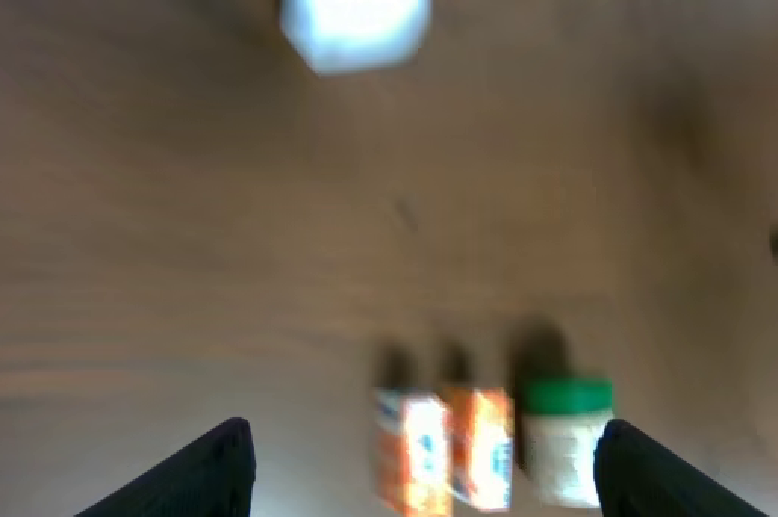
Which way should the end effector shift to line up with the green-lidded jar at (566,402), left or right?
Easy: right.
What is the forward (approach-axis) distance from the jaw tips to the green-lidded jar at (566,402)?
20.2 centimeters.
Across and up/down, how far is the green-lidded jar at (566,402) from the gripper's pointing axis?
Shift 10.3 centimeters to the right and 16.5 centimeters down.
